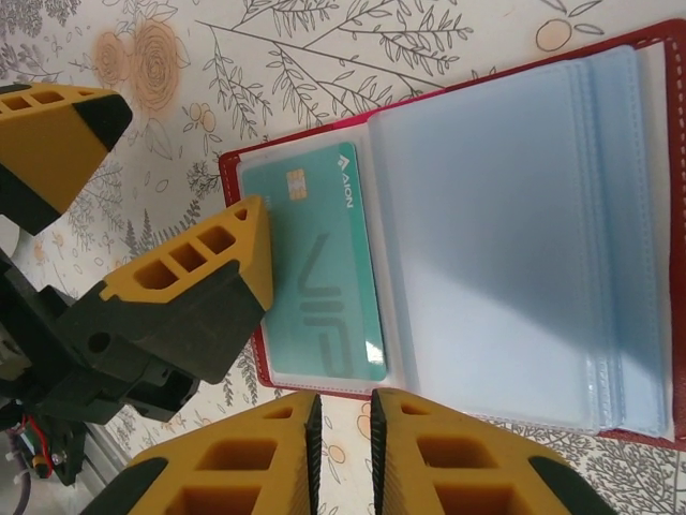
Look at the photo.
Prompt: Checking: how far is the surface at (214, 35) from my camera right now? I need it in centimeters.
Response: 18.1 cm

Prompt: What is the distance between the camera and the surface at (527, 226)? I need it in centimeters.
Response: 11.5 cm

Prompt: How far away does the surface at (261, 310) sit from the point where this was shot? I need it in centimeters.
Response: 15.7 cm

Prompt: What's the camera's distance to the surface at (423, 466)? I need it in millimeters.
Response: 62 mm

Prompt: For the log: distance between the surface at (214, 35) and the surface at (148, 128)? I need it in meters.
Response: 0.066 m

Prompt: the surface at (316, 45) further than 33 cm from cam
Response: no

